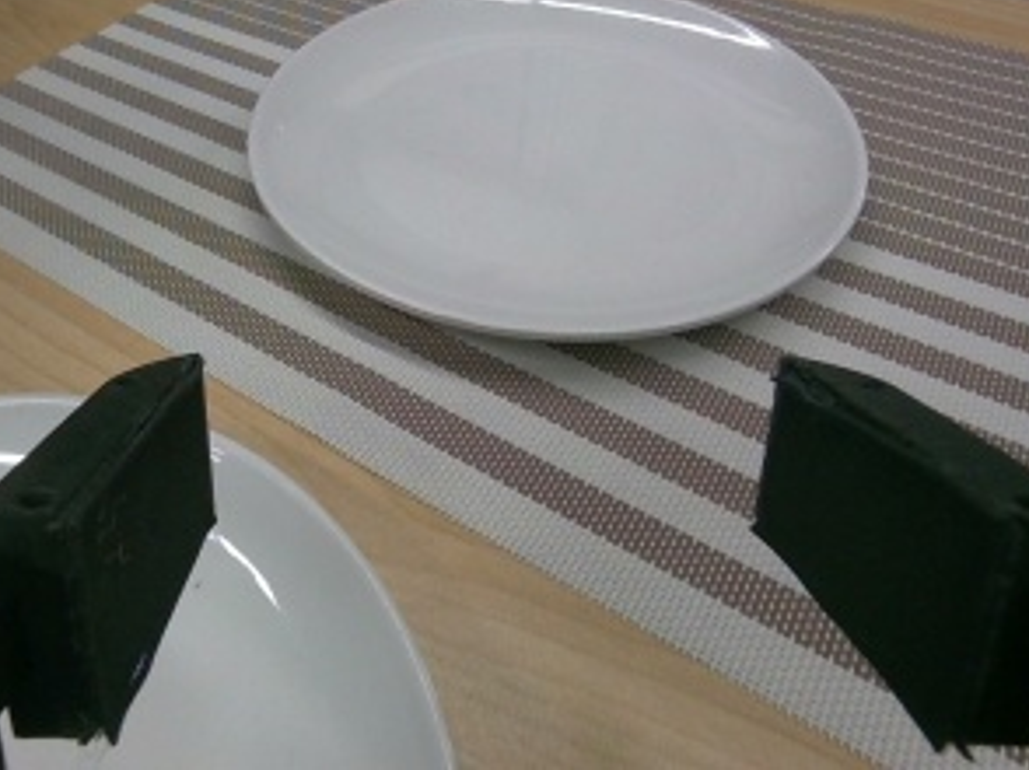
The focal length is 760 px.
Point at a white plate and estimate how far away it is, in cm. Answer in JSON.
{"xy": [558, 159], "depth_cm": 26.5}
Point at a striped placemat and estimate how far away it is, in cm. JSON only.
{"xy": [582, 446], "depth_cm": 19.3}
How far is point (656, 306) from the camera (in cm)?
20.4
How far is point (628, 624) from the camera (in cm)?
16.4
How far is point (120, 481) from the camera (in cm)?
7.2
